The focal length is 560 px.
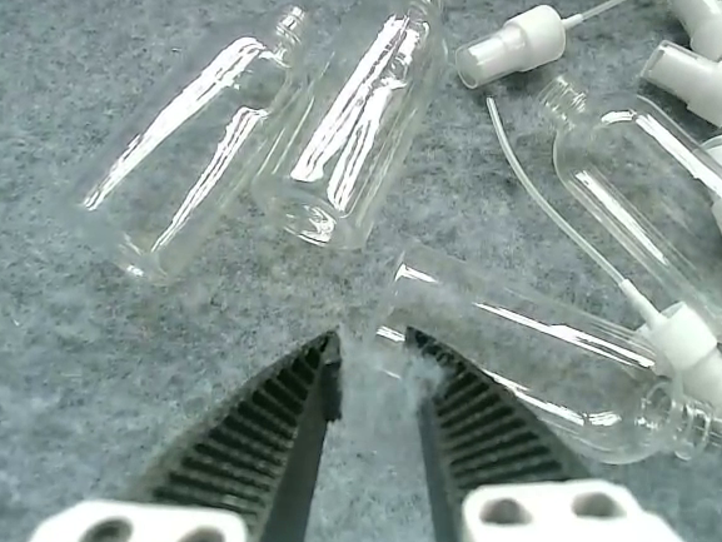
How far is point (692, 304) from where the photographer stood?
0.208 meters

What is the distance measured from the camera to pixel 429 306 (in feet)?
0.661

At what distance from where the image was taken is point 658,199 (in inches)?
8.83

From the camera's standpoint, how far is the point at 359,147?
197 millimetres

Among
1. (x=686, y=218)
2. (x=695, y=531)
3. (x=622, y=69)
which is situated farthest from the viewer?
(x=622, y=69)

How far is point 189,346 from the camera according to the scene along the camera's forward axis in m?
0.191

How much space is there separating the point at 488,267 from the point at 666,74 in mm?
124

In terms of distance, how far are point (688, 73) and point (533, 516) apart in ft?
0.750

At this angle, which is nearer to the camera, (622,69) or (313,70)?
(313,70)

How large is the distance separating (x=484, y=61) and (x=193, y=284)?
0.472ft

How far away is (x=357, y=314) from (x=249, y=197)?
2.27 inches

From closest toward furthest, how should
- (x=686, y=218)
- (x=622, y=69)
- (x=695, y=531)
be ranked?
(x=695, y=531) < (x=686, y=218) < (x=622, y=69)

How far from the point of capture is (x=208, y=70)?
0.186 meters

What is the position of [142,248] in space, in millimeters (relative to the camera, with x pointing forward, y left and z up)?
(175, 67, 7)

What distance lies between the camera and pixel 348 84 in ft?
0.637

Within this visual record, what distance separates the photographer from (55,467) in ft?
0.574

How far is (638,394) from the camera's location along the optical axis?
193mm

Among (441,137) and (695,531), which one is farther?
(441,137)

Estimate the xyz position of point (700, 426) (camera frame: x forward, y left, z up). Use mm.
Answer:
(171, -104, -47)

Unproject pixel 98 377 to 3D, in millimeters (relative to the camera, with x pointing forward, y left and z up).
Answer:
(186, 85, -34)

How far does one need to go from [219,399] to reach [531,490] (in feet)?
0.409

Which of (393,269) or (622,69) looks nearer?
(393,269)

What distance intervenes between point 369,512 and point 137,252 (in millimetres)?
107
